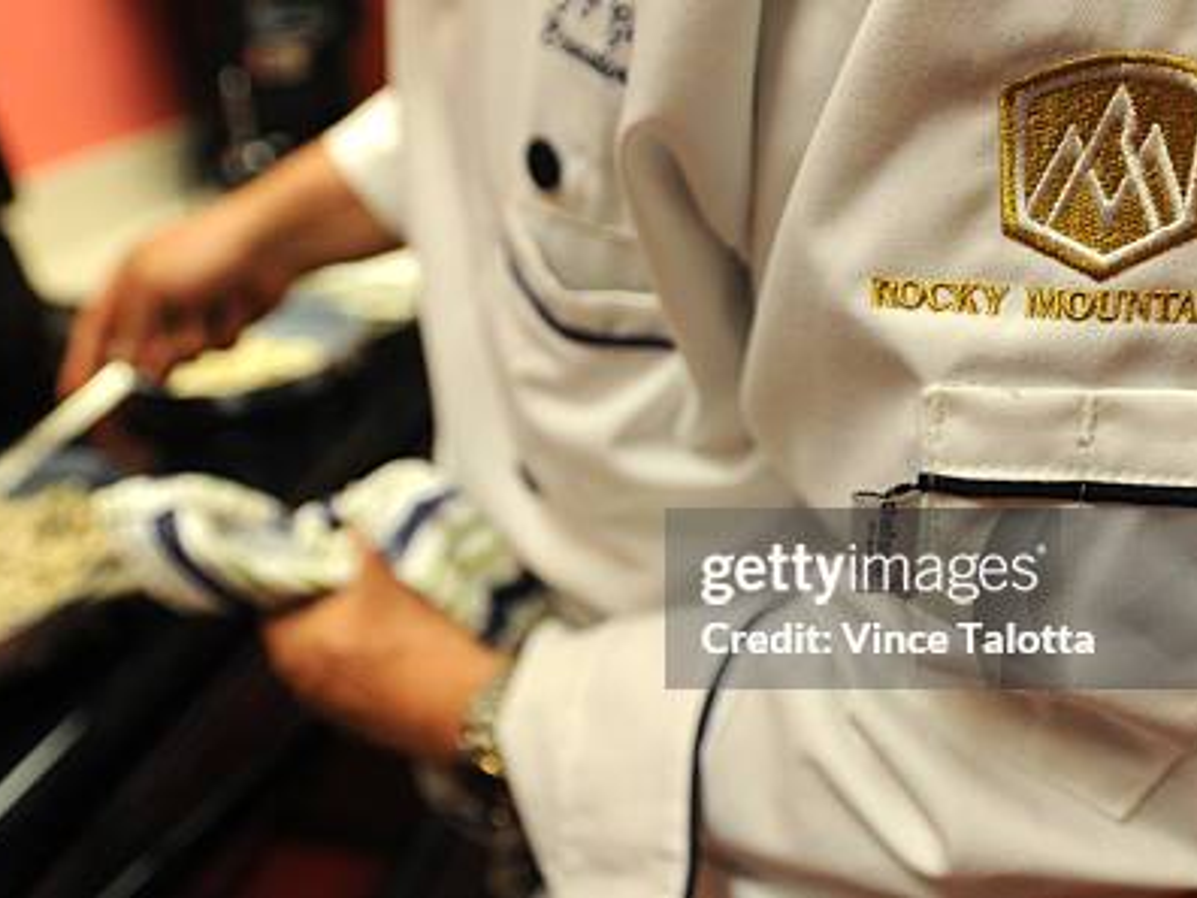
How far is the wristwatch from where the picture was taken?
736 mm
